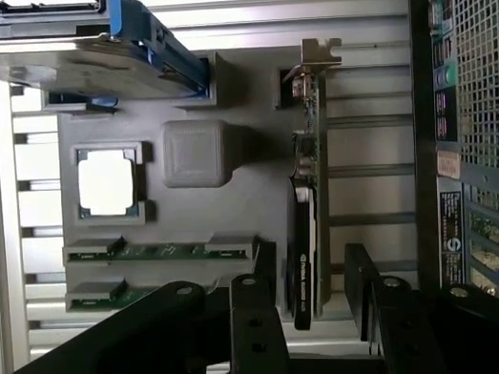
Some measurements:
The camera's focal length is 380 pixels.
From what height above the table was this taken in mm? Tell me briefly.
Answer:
It's 305 millimetres up.
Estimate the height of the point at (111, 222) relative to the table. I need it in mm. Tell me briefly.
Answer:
Its height is 19 millimetres.
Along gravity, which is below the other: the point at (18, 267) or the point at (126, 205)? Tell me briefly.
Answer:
It's the point at (18, 267).
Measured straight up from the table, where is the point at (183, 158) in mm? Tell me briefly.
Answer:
It's 148 millimetres up.
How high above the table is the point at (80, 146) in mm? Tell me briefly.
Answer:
It's 18 millimetres up.
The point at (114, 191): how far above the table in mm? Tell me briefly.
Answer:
It's 22 millimetres up.
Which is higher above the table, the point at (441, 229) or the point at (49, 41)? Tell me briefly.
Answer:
The point at (49, 41) is higher.
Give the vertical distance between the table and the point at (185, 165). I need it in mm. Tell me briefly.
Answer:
Its height is 148 millimetres.
